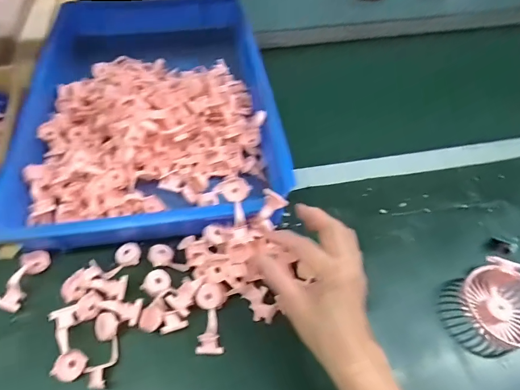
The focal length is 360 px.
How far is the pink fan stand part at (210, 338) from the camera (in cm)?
41.6
